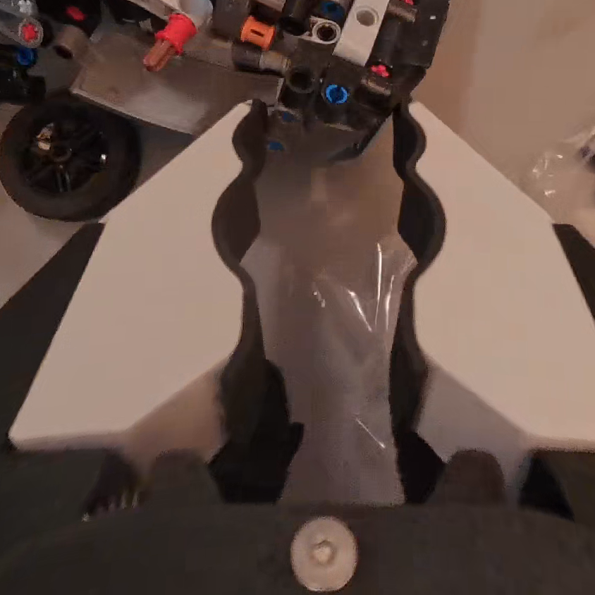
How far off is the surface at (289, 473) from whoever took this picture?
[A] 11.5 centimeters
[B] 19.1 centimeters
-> [B]
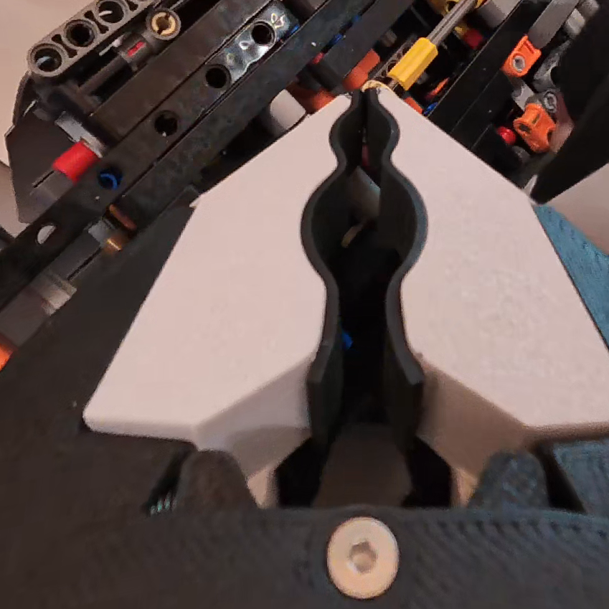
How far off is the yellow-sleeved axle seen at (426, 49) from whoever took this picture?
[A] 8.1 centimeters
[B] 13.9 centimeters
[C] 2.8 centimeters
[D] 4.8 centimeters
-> [B]
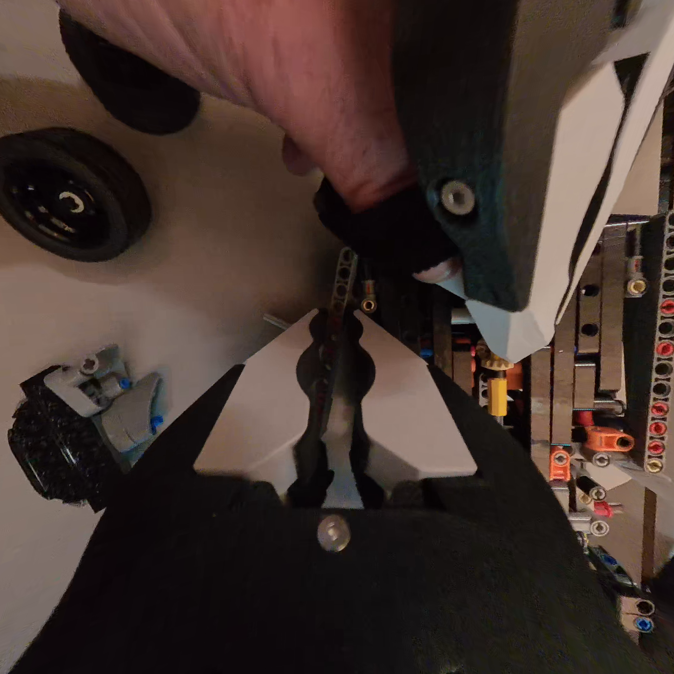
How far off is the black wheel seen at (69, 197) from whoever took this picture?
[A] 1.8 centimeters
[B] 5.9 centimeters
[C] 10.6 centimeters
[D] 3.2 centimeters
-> [C]
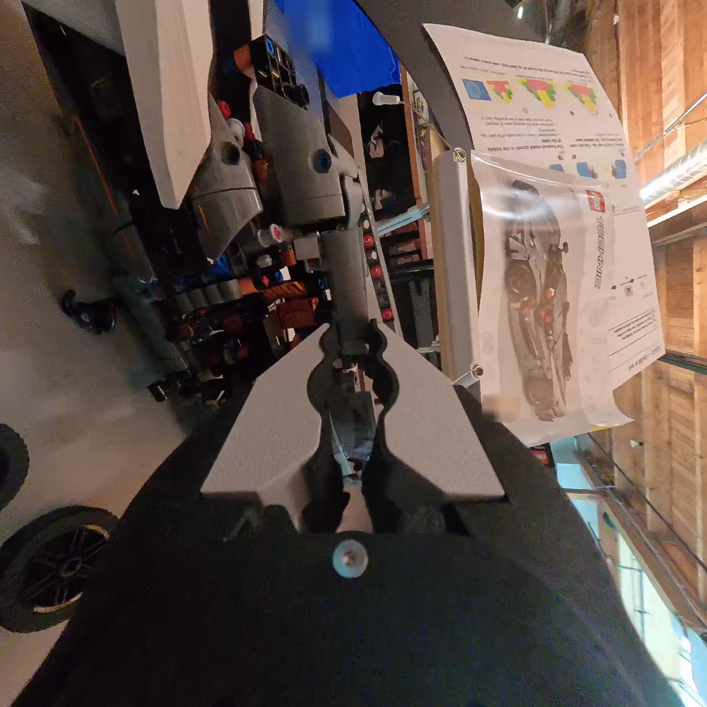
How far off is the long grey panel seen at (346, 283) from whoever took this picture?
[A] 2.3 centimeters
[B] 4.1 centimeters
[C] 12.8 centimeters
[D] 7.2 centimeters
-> [C]
